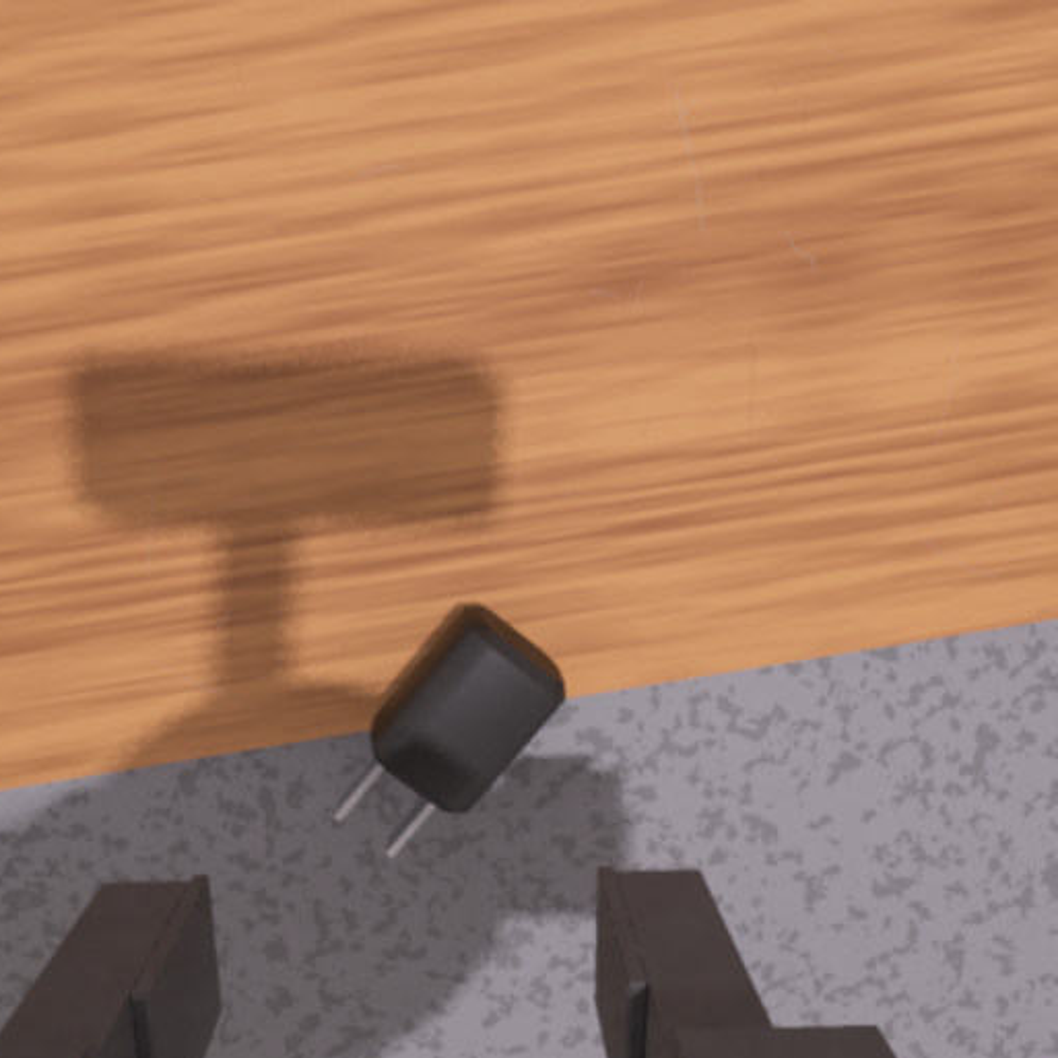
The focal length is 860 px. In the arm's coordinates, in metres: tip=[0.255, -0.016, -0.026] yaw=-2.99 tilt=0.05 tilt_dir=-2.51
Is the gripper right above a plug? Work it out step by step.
Plug: at (460, 718)
Going straight down, the gripper lands at: (412, 785)
Gap right in the picture ≈ 0.010 m
Gap up in the picture ≈ 0.024 m
Picture right, in the arm's axes = (cos(yaw), sin(yaw)) = (cos(-2.99), sin(-2.99)) = (-0.989, -0.151)
Picture up, in the arm's axes = (-sin(yaw), cos(yaw)) = (0.151, -0.989)
Move = gap right × picture right + gap up × picture up = 0.010 × (-0.989, -0.151) + 0.024 × (0.151, -0.989) = (-0.006, -0.025) m
Target = tip + move = (0.255, -0.016) + (-0.006, -0.025) = (0.249, -0.041) m
Length of the move = √((-0.006)² + (-0.025)²) = 0.026 m
Lined up (within 0.02 m)? 0.026 ≥ 0.02, so no
